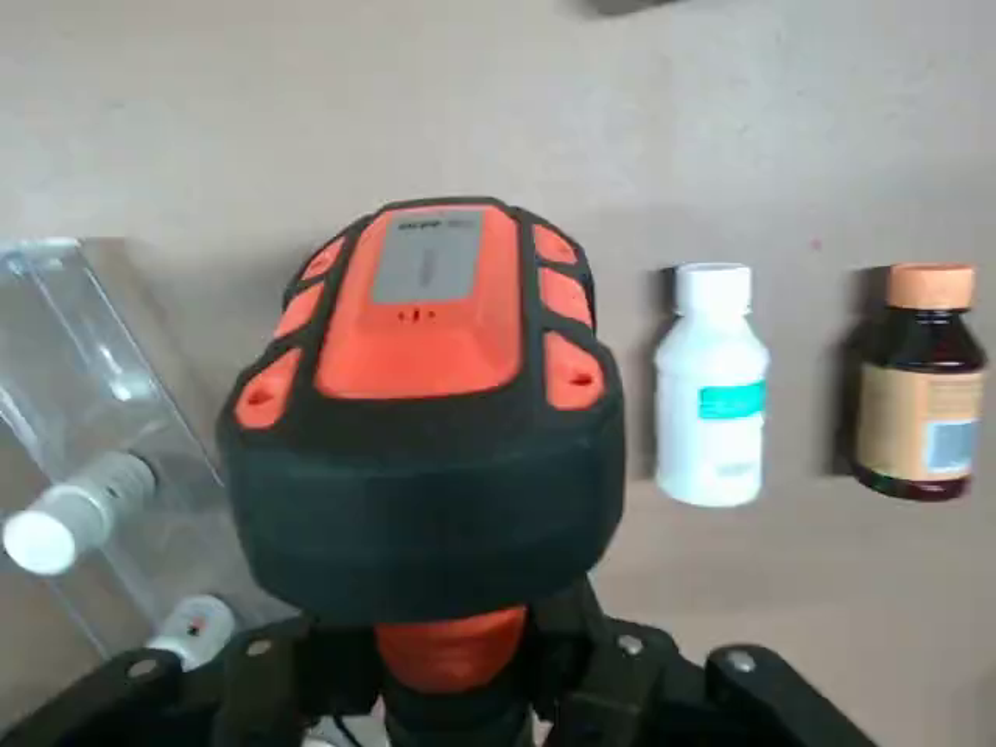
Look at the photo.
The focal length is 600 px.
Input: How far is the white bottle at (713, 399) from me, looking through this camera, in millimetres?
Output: 241 millimetres
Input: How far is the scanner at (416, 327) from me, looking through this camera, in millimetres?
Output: 92 millimetres
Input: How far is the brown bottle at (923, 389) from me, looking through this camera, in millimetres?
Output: 245 millimetres
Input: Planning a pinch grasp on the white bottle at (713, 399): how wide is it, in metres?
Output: 0.042 metres
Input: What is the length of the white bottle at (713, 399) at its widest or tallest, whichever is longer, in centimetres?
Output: 10.0 centimetres
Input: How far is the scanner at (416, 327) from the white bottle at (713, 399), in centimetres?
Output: 17.9 centimetres
